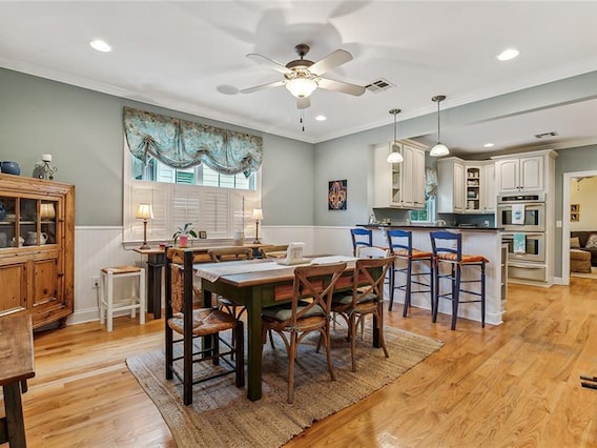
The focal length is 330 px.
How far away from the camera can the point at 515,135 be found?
5.92 metres

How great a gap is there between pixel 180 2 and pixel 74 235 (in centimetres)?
263

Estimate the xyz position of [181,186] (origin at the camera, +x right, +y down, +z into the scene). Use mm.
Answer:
(-1645, -523, 4576)

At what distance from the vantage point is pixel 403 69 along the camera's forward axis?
11.3 feet

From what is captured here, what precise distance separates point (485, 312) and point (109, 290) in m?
4.22

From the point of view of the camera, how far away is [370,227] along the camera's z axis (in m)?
4.98

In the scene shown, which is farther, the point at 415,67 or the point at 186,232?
the point at 186,232

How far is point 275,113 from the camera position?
4828 millimetres

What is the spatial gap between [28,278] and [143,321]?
1.19 meters

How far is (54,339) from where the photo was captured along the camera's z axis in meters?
3.23

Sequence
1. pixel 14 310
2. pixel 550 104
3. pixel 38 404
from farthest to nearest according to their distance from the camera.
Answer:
pixel 550 104 → pixel 14 310 → pixel 38 404

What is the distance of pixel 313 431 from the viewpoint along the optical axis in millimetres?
1924

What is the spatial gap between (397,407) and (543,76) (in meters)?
3.58

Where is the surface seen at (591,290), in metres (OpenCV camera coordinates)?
(5.07, 1.16, 5.76)

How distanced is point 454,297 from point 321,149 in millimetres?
3623

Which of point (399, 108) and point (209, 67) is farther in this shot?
point (399, 108)

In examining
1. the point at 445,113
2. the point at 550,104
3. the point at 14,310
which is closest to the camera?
the point at 14,310

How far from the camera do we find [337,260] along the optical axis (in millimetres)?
3236

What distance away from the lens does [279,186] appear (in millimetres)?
5781

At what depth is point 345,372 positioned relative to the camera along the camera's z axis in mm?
2626

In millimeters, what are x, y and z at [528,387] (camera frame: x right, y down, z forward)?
(1694, 1207, 2447)

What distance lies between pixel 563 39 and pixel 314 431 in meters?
3.65

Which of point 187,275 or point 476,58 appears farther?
point 476,58
